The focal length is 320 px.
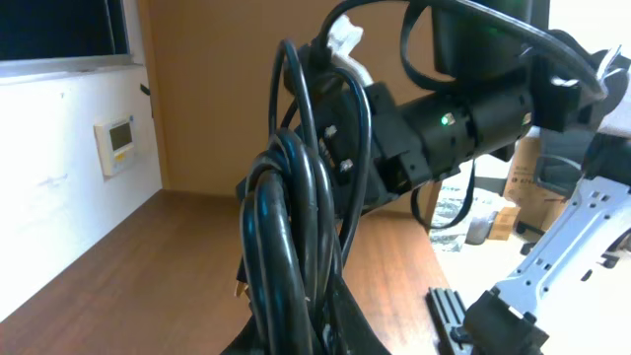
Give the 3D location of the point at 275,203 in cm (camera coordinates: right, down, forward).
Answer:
(-0.9, 0.6, 7.2)

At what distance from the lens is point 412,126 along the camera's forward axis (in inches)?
8.15

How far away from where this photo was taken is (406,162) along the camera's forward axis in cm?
18.4

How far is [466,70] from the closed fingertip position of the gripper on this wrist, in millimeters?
180

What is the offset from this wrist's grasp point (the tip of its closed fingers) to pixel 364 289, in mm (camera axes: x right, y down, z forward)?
(100, 196, 566)

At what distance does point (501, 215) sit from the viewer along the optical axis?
2315mm

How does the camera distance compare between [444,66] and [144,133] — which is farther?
[144,133]

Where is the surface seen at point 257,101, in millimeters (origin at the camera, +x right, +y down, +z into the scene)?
(-163, -216, 896)

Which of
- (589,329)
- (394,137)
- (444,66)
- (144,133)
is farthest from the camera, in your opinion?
(589,329)

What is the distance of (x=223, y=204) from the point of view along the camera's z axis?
94.9 centimetres

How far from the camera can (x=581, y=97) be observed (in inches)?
8.29

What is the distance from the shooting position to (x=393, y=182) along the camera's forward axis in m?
0.194

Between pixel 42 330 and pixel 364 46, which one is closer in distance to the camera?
pixel 42 330

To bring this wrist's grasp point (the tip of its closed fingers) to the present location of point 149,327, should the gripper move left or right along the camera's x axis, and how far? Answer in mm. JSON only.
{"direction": "left", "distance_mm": 281}

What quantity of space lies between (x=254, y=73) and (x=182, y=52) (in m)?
0.205

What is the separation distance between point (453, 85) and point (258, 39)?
2.380ft

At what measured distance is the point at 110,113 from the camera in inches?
29.35

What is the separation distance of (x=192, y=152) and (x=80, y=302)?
1.659 feet

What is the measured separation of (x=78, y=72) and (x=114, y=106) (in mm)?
113

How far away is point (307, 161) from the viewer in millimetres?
81

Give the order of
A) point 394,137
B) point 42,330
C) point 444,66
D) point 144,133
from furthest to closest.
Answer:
point 144,133 → point 42,330 → point 444,66 → point 394,137

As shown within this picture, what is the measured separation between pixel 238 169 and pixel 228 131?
11.8cm

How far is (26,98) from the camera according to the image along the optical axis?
53.6 centimetres

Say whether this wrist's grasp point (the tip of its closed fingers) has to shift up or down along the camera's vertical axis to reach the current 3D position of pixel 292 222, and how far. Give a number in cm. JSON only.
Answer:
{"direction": "up", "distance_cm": 2.3}

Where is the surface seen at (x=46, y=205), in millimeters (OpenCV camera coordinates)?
(-504, 51, 592)

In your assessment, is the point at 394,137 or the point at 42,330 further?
the point at 42,330

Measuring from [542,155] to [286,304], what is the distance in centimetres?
253.4
